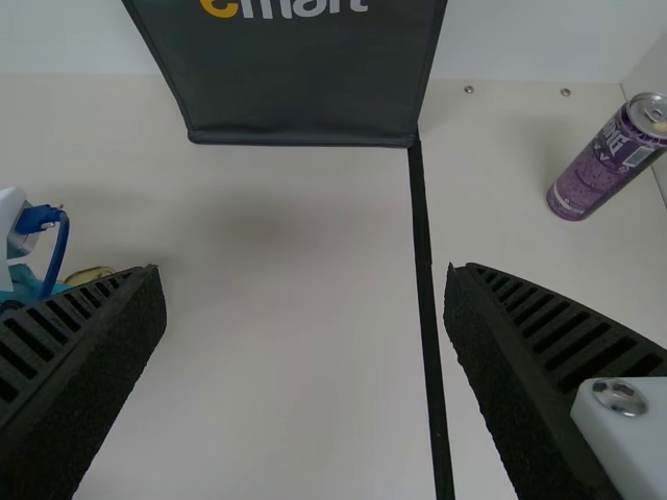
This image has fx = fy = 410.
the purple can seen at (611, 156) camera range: 39.6 cm
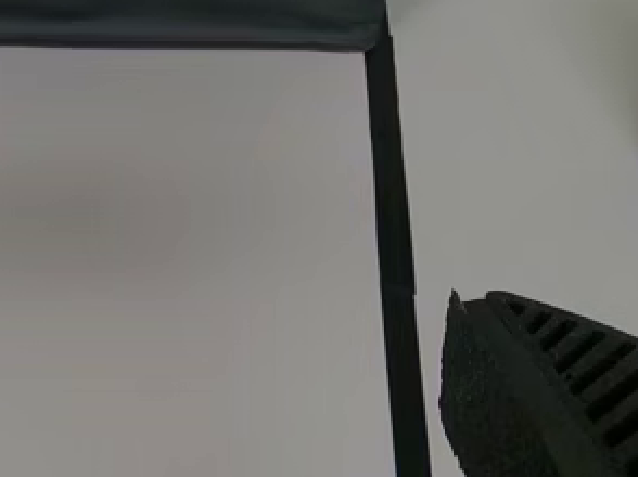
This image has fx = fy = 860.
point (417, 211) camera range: 50.5 cm
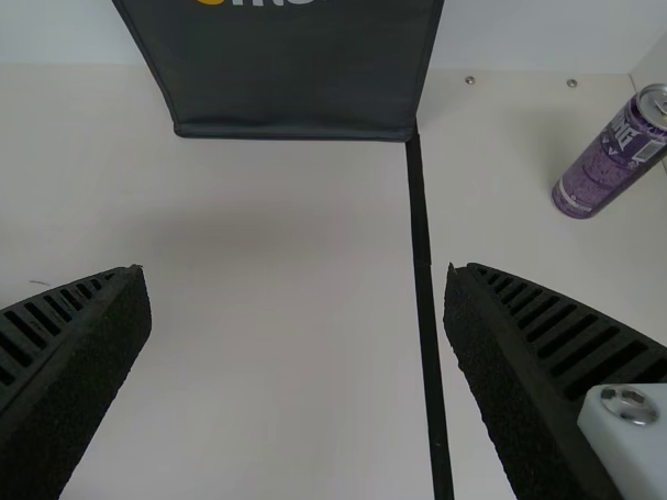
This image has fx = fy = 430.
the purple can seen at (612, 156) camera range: 40.8 cm
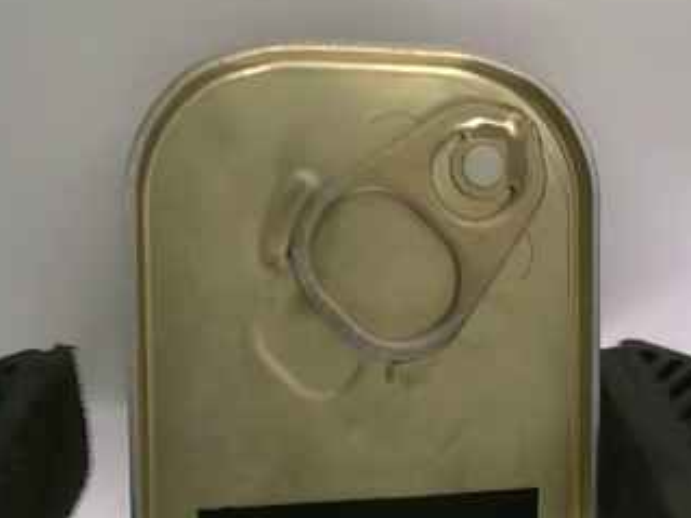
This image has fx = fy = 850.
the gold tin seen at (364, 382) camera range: 10.4 cm
